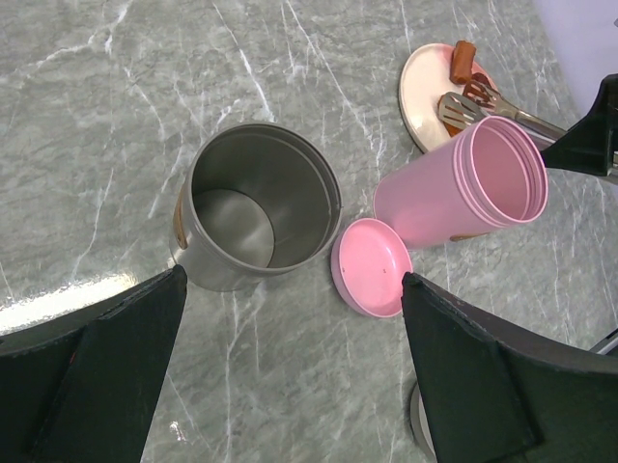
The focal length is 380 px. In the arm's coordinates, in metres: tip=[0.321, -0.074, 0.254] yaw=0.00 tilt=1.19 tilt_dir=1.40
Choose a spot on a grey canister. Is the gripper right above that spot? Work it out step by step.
Grey canister: pixel (257, 207)
Where the gripper would land: (202, 314)
Offset right in the image ≈ 0.047 m
Offset up in the image ≈ 0.113 m
Image right, in the arm's axes = (cos(yaw), sin(yaw)) = (cos(0.00), sin(0.00)) = (1.000, 0.000)
Image up, in the arm's axes = (-sin(yaw), cos(yaw)) = (0.000, 1.000)
Move = offset right * image right + offset up * image up = 0.047 * (1.000, 0.000) + 0.113 * (0.000, 1.000) = (0.047, 0.113) m
New position = tip + move = (0.321, -0.074) + (0.047, 0.113) = (0.368, 0.039) m
Distance to move = sqrt(0.047^2 + 0.113^2) = 0.122 m
Lined up (within 0.02 m)? 0.122 >= 0.02, so no
